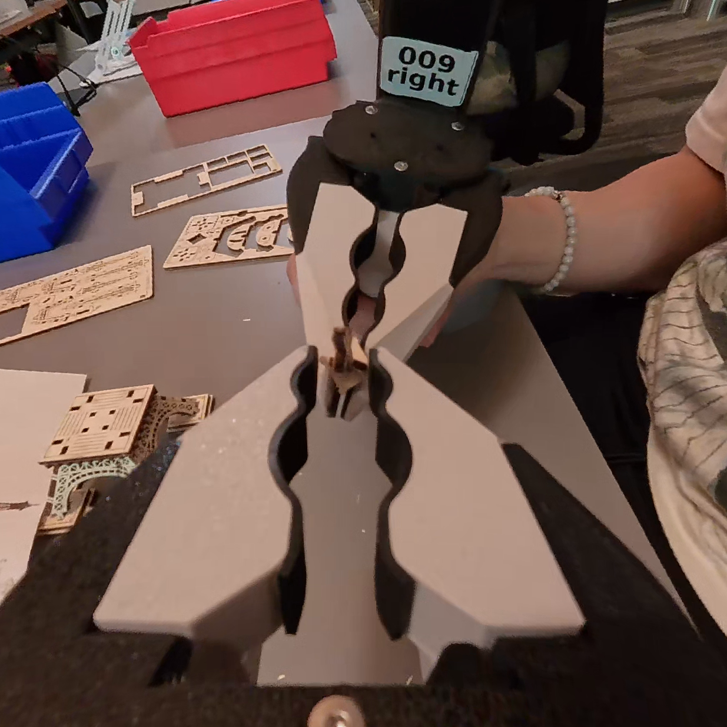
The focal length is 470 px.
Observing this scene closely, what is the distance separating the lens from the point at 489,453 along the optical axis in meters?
0.094

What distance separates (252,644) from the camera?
69mm

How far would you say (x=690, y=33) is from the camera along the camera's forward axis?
3000mm

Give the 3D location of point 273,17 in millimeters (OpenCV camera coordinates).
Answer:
(-132, -474, 703)

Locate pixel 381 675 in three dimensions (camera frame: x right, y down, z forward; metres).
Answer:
(0.006, 0.120, 0.170)

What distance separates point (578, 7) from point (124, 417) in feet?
3.784

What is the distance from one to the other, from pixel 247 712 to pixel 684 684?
52mm

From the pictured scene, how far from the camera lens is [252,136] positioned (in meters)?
0.623

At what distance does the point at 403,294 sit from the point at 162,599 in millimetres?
134

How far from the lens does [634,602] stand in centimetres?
6.6

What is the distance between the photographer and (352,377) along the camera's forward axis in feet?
0.505

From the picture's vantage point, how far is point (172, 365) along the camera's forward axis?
12.49 inches

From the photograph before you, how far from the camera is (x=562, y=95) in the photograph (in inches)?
48.36

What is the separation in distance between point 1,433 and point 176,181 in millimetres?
381

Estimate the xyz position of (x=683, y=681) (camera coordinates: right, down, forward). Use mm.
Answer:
(39, 39, 57)

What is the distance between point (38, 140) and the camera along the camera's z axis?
22.54 inches
